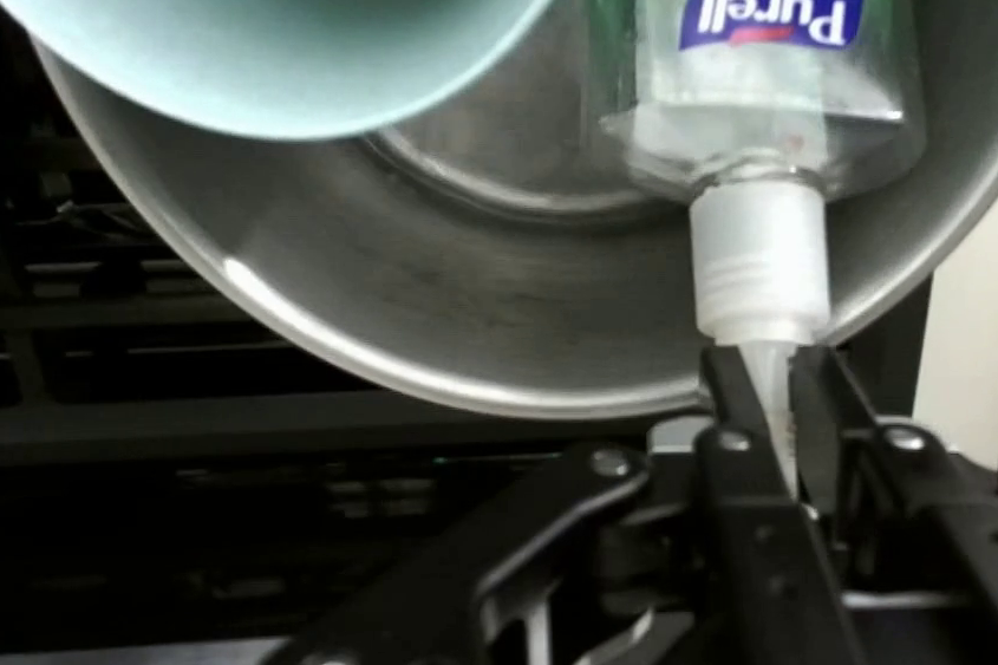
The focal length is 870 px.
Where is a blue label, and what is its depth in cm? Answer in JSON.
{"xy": [737, 14], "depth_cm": 18.2}
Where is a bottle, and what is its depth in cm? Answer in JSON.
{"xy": [754, 62], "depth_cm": 18.2}
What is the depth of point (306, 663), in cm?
8.6
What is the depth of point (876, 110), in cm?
18.8
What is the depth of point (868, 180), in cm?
20.4
